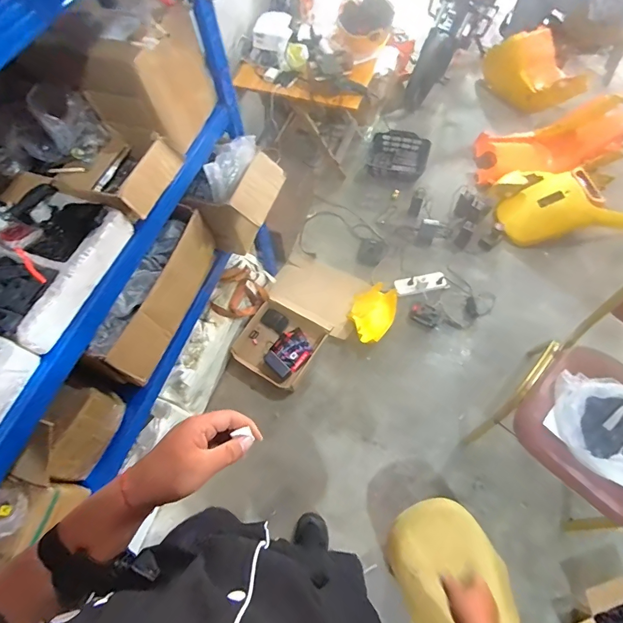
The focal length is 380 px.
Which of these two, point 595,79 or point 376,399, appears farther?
point 595,79

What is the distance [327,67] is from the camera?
61.58 inches

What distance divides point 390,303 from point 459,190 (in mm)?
699

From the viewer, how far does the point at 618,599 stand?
46.17 inches

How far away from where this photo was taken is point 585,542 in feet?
4.28

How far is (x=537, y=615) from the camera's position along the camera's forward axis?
122.2 centimetres

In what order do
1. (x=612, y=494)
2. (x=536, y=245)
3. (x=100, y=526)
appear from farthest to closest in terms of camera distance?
1. (x=536, y=245)
2. (x=612, y=494)
3. (x=100, y=526)

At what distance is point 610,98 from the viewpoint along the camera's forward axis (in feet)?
5.58

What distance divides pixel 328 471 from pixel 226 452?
1082mm

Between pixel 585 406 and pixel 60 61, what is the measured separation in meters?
1.44

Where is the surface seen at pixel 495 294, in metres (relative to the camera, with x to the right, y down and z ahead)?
(0.776, -0.073, 1.608)

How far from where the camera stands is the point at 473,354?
61.57 inches

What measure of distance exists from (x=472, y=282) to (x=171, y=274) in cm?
125.2

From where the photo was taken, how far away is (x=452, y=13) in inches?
78.75

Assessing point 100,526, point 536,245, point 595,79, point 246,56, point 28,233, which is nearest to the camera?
point 100,526

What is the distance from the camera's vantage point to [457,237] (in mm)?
1700

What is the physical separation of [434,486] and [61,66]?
1565mm

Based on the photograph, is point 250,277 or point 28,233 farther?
point 250,277

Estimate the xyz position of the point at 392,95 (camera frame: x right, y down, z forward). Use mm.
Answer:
(453, -1214, 2139)

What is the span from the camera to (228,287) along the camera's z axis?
142.0 cm

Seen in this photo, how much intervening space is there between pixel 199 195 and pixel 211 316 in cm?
47.7

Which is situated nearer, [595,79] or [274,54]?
[274,54]

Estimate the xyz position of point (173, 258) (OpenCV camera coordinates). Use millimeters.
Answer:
(-332, -127, 918)
